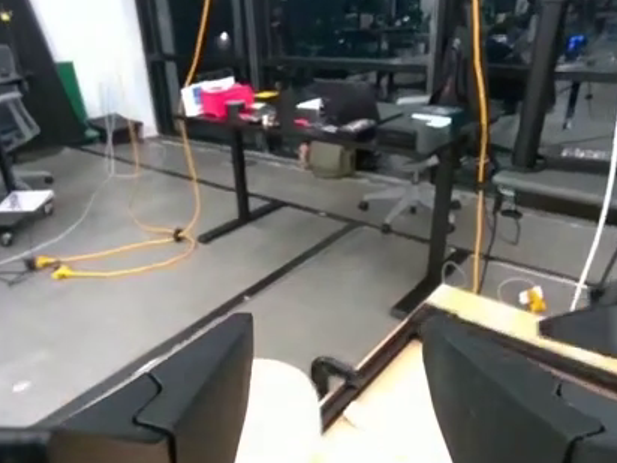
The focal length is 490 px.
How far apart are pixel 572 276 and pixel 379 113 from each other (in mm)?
1302

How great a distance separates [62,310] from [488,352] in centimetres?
270.1

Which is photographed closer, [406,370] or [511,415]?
[511,415]

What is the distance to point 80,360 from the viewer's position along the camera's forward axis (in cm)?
206.7

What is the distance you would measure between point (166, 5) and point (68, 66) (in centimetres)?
127.4

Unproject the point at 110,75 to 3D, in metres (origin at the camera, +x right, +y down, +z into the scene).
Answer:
(-2.168, -1.698, 5.267)

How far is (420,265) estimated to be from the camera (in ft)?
8.851

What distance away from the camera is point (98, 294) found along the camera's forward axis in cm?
254.9

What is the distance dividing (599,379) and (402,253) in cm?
218.4

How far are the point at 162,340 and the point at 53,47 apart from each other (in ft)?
14.022

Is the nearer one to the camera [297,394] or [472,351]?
[472,351]

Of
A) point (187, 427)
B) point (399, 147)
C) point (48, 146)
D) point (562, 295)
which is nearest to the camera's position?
point (187, 427)

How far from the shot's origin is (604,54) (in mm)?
2921

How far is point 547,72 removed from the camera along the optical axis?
0.956 m

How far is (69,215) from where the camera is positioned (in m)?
3.531

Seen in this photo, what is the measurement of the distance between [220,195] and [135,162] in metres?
1.361

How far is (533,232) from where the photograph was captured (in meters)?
2.974

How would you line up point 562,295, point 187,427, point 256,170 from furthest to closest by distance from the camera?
point 256,170 > point 562,295 > point 187,427

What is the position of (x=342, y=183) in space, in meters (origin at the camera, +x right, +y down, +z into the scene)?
(0.265, -0.378, 3.896)

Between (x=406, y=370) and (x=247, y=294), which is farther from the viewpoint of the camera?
(x=247, y=294)

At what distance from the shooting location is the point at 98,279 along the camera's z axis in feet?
8.842

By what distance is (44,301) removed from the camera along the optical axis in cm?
249.9

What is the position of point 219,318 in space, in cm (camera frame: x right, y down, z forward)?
(-43.5, 42.4, 233.4)
